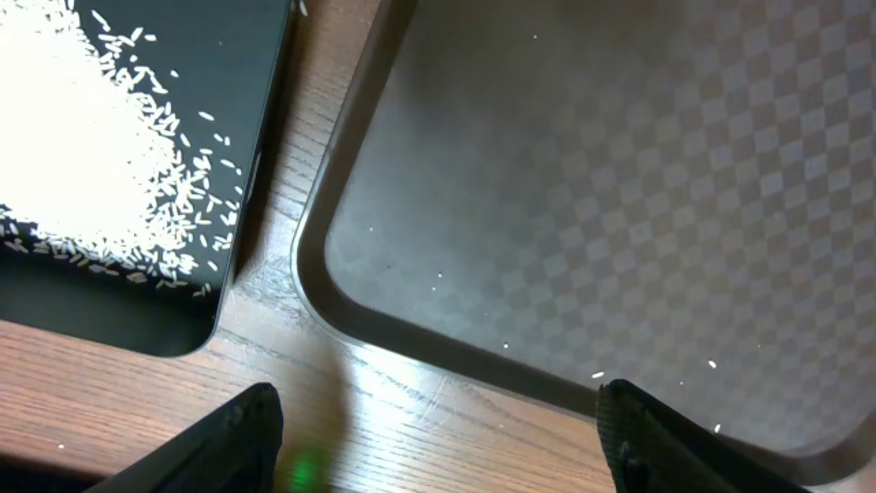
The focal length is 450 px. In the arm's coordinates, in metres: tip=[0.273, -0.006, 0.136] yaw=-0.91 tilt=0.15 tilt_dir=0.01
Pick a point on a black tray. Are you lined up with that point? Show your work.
Black tray: pixel (125, 293)
Going straight down, the gripper lands at: (413, 219)
Gap right in the picture ≈ -0.151 m
Gap up in the picture ≈ -0.037 m
Picture right, in the arm's axes = (cos(yaw), sin(yaw)) = (cos(-0.91), sin(-0.91)) = (0.614, -0.790)
Picture up, in the arm's axes = (-sin(yaw), cos(yaw)) = (0.790, 0.614)
Move = gap right × picture right + gap up × picture up = -0.151 × (0.614, -0.790) + (-0.037) × (0.790, 0.614) = (-0.122, 0.097) m
New position = tip + move = (0.273, -0.006) + (-0.122, 0.097) = (0.151, 0.091) m
Distance to move = √((-0.122)² + 0.097²) = 0.156 m
Lined up (within 0.02 m)? 0.156 ≥ 0.02, so no
